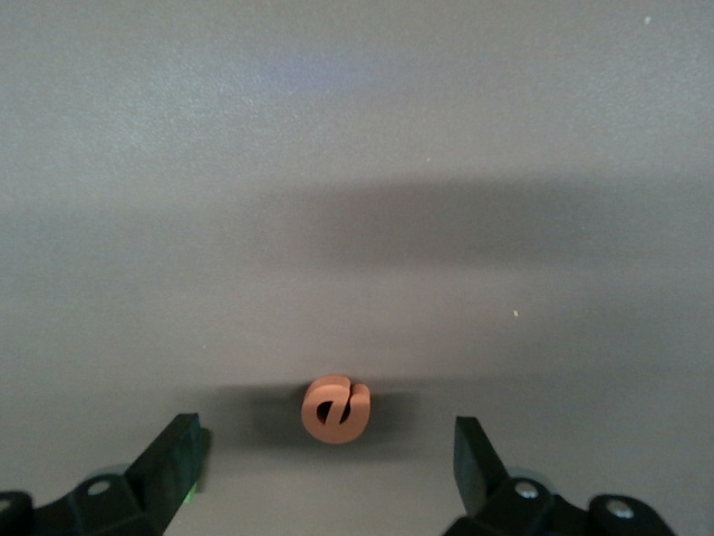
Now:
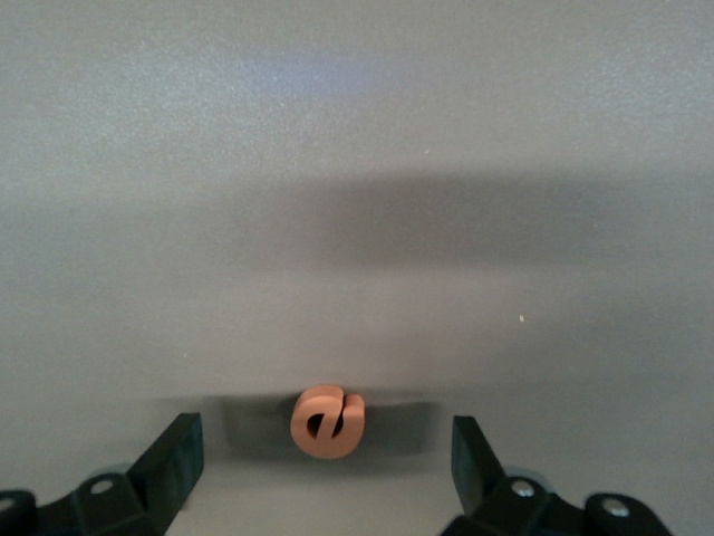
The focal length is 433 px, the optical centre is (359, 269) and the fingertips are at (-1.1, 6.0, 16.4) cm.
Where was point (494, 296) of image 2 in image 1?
[490, 293]
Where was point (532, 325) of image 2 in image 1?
[525, 319]
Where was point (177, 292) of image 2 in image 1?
[198, 288]
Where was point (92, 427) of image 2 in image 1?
[114, 414]
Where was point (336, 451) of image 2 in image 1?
[344, 436]
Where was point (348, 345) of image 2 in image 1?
[355, 338]
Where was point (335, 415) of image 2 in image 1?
[343, 403]
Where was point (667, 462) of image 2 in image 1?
[652, 449]
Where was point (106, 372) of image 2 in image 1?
[129, 362]
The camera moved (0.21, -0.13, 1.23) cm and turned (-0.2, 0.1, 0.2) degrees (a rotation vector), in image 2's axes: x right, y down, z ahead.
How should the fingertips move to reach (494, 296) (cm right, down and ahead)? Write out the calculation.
Match in image 1: (490, 293)
Lens distortion: small
Without the rotation = (490, 293) rotated by (0.2, -0.1, -0.2) degrees = (489, 291)
Shift in x = 489 - 494 = -5 px, too small to triangulate
Depth by eye ≈ 14.6 cm
Right of the camera = (x - centre x) × depth / focal length = (494 - 359) × 14.6 / 433 = 4.6 cm
Down from the camera = (y - centre y) × depth / focal length = (296 - 269) × 14.6 / 433 = 0.9 cm
Offset = (right, down, depth) - fingertips = (4.6, 0.9, 14.6) - (-1.1, 6.0, 16.4) = (5.7, -5.1, -1.8) cm
Would the fingertips close on that exact spot? no
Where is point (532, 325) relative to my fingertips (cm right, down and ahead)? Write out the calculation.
Match in image 1: (525, 319)
Lens distortion: small
Without the rotation = (525, 319) rotated by (0.2, -0.1, -0.2) degrees = (524, 317)
Shift in x = 524 - 532 = -8 px, too small to triangulate
Depth by eye ≈ 14.9 cm
Right of the camera = (x - centre x) × depth / focal length = (532 - 359) × 14.9 / 433 = 6.0 cm
Down from the camera = (y - centre y) × depth / focal length = (325 - 269) × 14.9 / 433 = 1.9 cm
Offset = (right, down, depth) - fingertips = (6.0, 1.9, 14.9) - (-1.1, 6.0, 16.4) = (7.1, -4.1, -1.5) cm
Would the fingertips close on that exact spot? no
